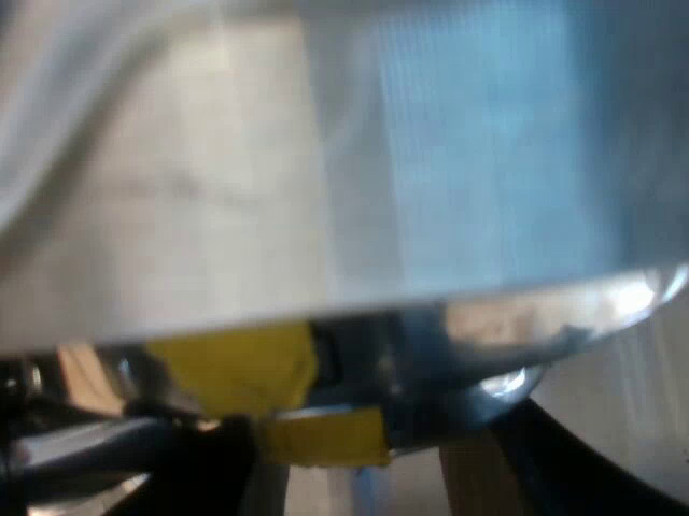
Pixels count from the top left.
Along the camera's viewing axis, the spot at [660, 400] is 401 millimetres out.
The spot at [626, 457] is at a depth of 369 millimetres.
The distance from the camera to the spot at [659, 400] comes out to 401 millimetres.
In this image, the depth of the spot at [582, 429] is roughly 396 millimetres.
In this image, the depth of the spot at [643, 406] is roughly 400 millimetres.
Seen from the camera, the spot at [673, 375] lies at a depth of 414 millimetres.
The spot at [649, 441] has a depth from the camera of 375 millimetres.
